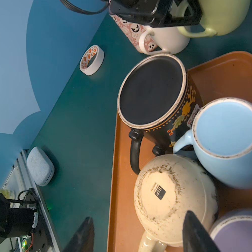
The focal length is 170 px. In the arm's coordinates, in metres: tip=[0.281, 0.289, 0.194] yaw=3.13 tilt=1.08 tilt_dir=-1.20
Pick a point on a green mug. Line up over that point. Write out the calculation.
Green mug: pixel (225, 16)
Where the gripper would land: (205, 223)
Offset right in the picture ≈ 0.093 m
Offset up in the picture ≈ 0.223 m
Picture right, in the arm's axes = (cos(yaw), sin(yaw)) = (cos(3.13), sin(3.13)) = (-1.000, 0.012)
Picture up, in the arm's axes = (-sin(yaw), cos(yaw)) = (-0.012, -1.000)
Move = offset right × picture right + offset up × picture up = 0.093 × (-1.000, 0.012) + 0.223 × (-0.012, -1.000) = (-0.096, -0.222) m
Goal = tip + move = (0.281, 0.289) + (-0.096, -0.222) = (0.185, 0.067) m
Distance to move = √((-0.096)² + (-0.222)²) = 0.242 m
Lined up already (within 0.02 m)? 0.242 ≥ 0.02, so no
